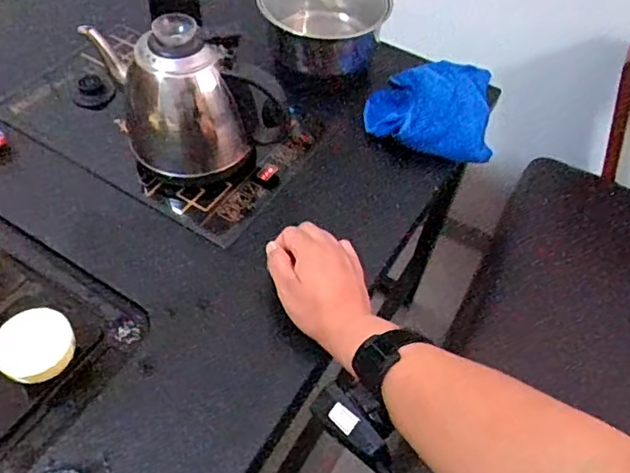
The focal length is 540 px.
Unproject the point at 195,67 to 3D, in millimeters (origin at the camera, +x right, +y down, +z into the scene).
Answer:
(-118, -166, 535)

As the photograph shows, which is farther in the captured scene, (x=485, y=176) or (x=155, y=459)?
(x=485, y=176)

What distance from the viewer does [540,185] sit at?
93.6 centimetres

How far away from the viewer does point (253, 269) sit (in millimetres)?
550

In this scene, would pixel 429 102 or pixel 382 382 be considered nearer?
pixel 382 382

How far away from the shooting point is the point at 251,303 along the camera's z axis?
0.520 metres

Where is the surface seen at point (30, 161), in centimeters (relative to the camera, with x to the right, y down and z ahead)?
(-32.4, -8.5, 61.9)

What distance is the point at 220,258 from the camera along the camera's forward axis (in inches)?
21.83

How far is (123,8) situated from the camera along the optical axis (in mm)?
738

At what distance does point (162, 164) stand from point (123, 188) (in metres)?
0.059

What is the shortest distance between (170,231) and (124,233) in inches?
1.89

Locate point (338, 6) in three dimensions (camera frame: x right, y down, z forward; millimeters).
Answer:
(29, -285, 673)

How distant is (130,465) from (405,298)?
69.9 centimetres

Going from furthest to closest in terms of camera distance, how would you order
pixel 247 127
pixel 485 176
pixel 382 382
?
pixel 485 176, pixel 247 127, pixel 382 382

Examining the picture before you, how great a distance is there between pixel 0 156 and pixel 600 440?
63.9 centimetres

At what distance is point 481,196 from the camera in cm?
111.1

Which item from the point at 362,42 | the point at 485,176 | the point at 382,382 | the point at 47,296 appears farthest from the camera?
the point at 485,176

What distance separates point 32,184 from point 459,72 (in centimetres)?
52.7

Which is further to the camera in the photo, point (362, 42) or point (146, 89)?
point (362, 42)

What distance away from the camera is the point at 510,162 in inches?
39.79

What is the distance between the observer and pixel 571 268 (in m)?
0.929

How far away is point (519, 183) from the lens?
0.971 metres

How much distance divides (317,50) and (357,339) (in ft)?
1.311
